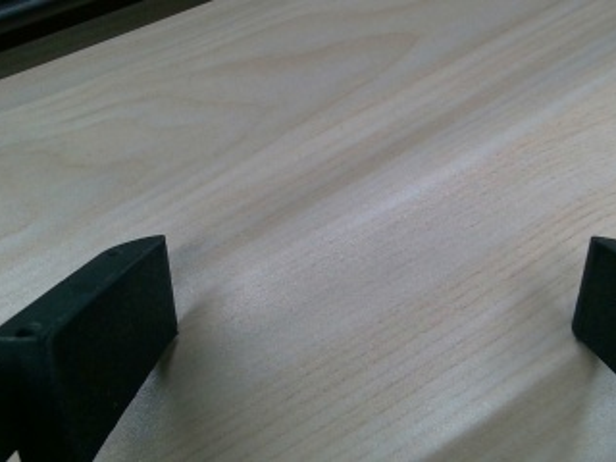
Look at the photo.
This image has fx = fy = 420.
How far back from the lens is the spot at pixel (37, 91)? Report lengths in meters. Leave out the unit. 0.192
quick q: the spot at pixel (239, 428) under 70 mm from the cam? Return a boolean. false
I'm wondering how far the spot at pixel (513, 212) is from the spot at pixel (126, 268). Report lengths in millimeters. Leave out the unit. 129
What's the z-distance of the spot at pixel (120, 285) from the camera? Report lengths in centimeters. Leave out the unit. 8.2
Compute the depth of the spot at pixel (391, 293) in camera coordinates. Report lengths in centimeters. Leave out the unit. 13.9
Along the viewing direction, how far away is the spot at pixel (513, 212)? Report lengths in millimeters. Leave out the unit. 149
